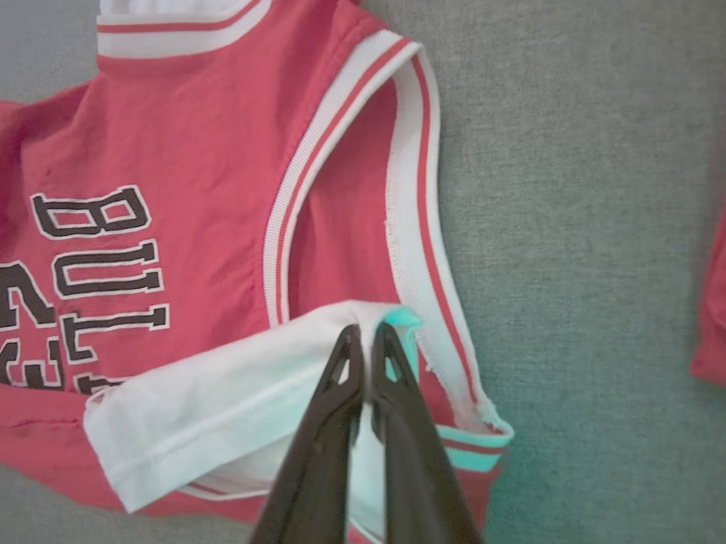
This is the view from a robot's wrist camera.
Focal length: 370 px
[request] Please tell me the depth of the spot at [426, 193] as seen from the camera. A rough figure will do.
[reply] Somewhere near 5 inches.
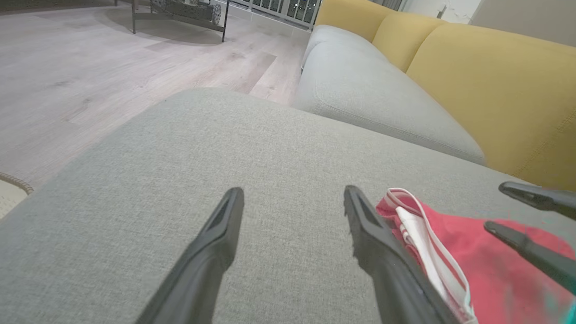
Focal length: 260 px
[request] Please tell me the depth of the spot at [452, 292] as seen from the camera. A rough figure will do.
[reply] Somewhere near 7 inches.
